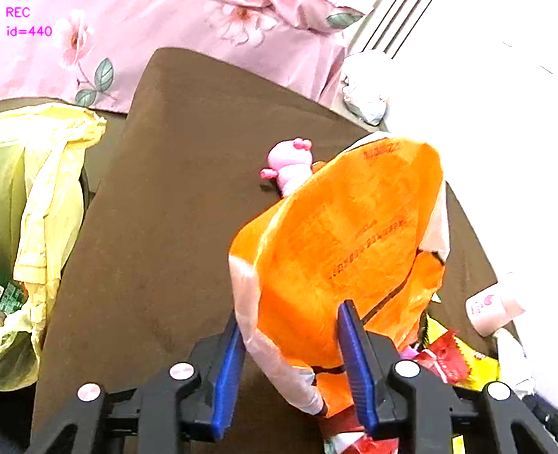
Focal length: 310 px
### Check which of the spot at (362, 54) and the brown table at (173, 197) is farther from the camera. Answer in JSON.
{"answer": "spot at (362, 54)"}

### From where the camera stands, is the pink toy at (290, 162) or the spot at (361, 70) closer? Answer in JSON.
{"answer": "pink toy at (290, 162)"}

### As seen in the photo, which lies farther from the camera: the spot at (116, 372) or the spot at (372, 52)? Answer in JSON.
{"answer": "spot at (372, 52)"}

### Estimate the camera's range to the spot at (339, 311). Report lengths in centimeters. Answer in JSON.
{"answer_cm": 10.6}

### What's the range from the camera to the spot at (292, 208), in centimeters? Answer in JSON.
{"answer_cm": 10.2}

